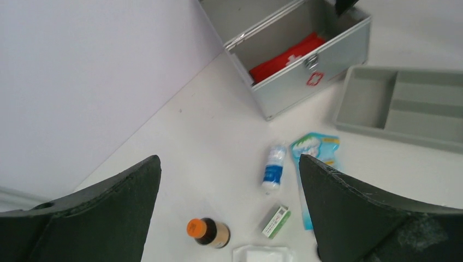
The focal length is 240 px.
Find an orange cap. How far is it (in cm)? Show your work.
Location: (196, 226)
Edge pixels: (187, 225), (205, 231)
Apparent size = √((205 − 187)² + (231 − 225)²) = 19 px
Physical size ≈ 3.1 cm
Depth = focal length × physical size ÷ apparent size = 240 × 3.1 ÷ 19 = 39.2 cm
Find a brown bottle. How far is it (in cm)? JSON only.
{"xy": [209, 231], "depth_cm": 38.5}
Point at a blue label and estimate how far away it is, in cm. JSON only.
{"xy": [274, 170], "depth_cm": 43.8}
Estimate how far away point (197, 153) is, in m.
0.57
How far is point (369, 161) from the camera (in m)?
0.41
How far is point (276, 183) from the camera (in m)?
0.43
